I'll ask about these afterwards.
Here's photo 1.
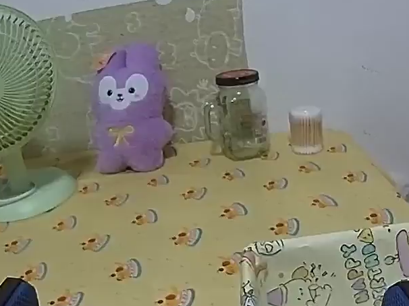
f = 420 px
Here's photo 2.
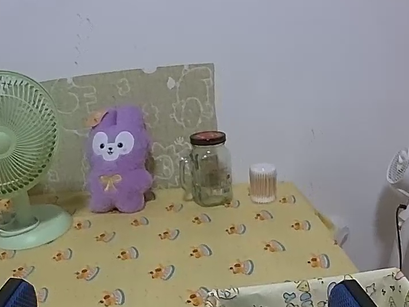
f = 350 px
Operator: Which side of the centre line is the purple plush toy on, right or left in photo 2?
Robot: Left
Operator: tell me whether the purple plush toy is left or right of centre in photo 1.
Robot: Left
